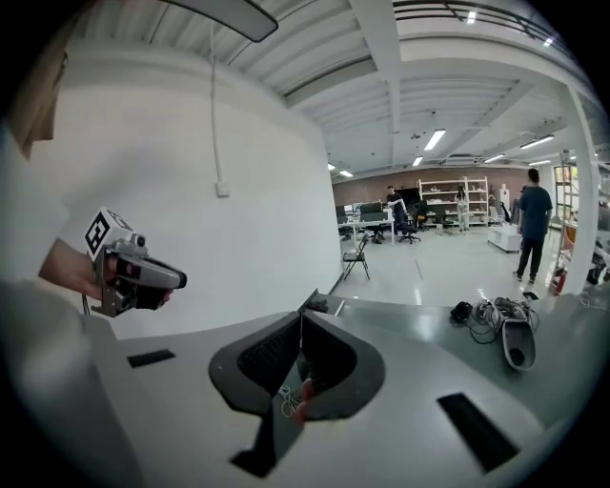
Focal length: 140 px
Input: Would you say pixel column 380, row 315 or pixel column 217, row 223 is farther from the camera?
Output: pixel column 380, row 315
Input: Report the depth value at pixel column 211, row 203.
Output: 0.79 meters
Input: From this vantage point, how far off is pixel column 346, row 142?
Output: 3.05 meters
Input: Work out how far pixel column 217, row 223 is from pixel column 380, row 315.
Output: 1.64 meters
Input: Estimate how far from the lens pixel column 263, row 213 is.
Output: 1.16 meters
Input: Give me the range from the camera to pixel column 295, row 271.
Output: 1.50 meters
